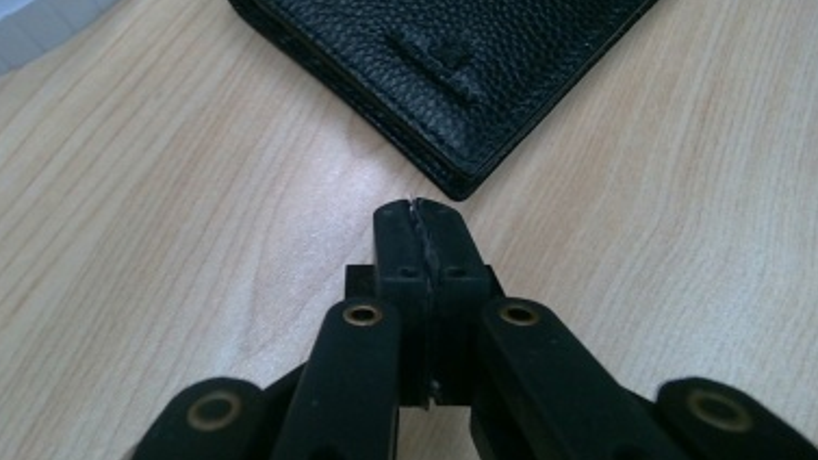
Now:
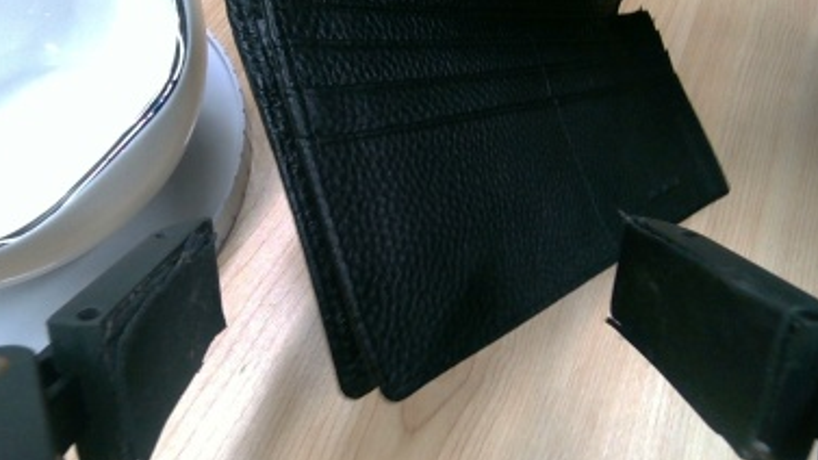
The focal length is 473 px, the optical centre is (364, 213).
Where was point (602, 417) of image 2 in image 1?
[609, 145]
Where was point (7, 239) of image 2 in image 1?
out of view
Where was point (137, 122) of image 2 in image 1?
out of view
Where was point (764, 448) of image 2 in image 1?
on the gripper
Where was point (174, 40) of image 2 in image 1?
out of view
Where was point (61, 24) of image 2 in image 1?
out of view
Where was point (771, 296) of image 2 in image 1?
on the gripper
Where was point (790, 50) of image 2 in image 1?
out of view
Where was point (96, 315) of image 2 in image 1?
on the gripper
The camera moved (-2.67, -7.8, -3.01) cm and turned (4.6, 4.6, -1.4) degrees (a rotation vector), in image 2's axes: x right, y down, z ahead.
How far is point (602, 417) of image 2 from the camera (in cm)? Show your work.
Match in image 1: (609, 145)
Lens distortion: small
Without the rotation = (609, 145) rotated by (-4.6, -4.6, 1.4) degrees = (562, 190)
Disparity in y = 190 - 417 = -227 px
Pixels from centre = 190 - 213 = -23 px
Depth = (focal length · move down - pixels from centre · move ahead) / disparity = (473 · (-7.8) - (-23) · (-3.01)) / (-227) = (-3689.4 - 69.23) / (-227) = -3758.63 / (-227) = 16.6 cm
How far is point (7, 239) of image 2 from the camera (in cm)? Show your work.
Match in image 1: out of view, so can't triangulate
Depth ≈ 10.2 cm
